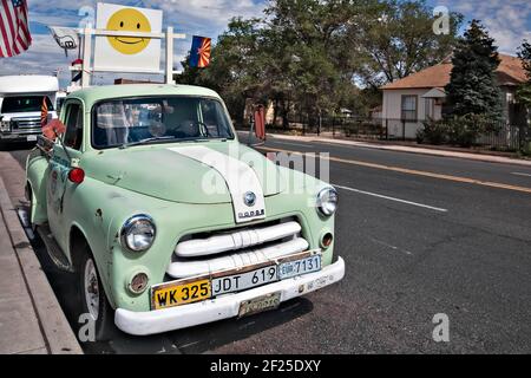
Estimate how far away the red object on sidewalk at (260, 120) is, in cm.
518.4
